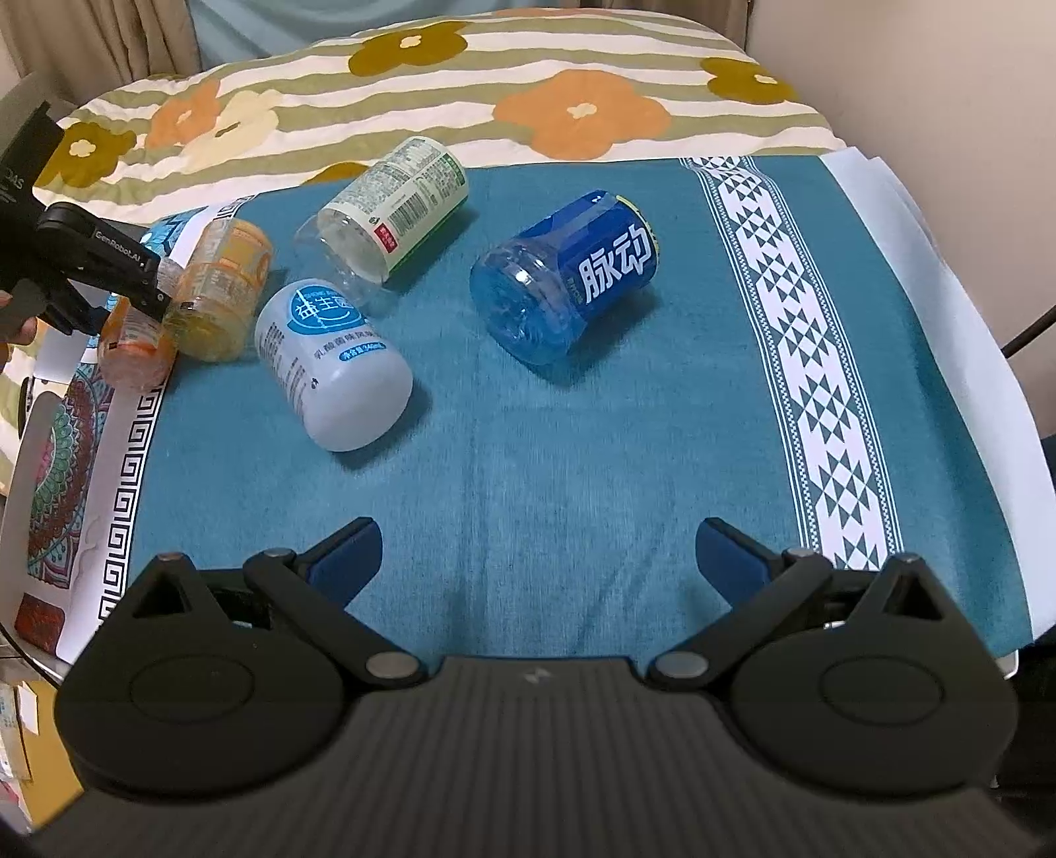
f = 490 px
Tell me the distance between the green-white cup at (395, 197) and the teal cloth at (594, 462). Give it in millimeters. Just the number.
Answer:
186
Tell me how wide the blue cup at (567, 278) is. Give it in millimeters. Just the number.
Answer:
59
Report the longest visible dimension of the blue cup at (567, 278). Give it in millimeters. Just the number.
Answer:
105
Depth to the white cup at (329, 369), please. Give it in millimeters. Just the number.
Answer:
201
